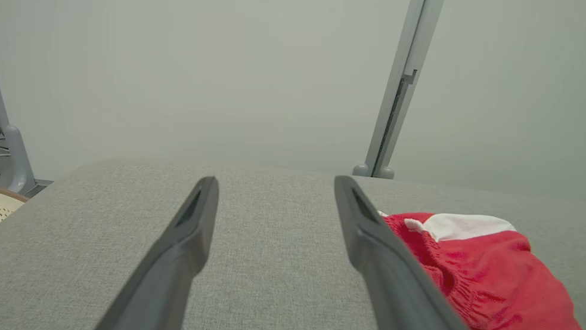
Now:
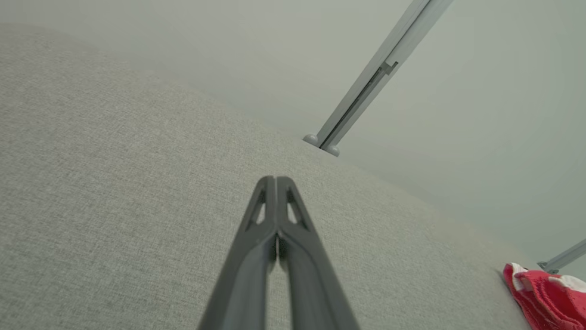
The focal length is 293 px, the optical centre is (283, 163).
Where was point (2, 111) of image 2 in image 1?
[104, 238]
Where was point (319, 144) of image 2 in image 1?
[370, 171]
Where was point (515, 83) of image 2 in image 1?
[546, 40]
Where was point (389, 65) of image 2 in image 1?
[409, 75]
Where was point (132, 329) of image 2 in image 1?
out of view
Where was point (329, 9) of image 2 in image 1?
[333, 50]
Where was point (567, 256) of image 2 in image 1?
out of view
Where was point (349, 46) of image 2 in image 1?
[364, 73]
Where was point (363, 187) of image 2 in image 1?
[427, 201]
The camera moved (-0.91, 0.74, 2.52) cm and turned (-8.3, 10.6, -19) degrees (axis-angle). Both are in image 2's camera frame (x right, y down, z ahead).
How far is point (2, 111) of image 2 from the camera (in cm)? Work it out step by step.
In image 1: (104, 238)
Lens distortion: too large to triangulate
Depth by eye ≈ 22.7 cm
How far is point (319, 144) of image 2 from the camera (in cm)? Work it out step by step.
In image 1: (370, 171)
Lens distortion: small
Without the rotation = (370, 171) rotated by (8.3, -10.6, 19) degrees = (314, 148)
Disparity in x = 314 - 319 = -5 px, too small to triangulate
Depth by eye ≈ 83.5 cm
